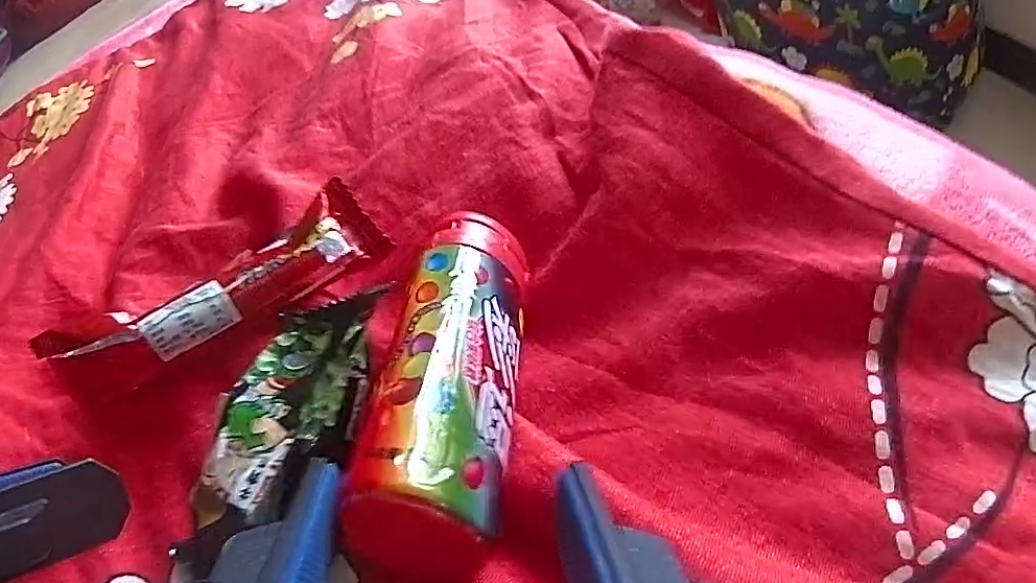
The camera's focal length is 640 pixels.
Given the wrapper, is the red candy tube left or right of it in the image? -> Right.
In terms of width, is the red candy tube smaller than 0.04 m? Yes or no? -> Yes.
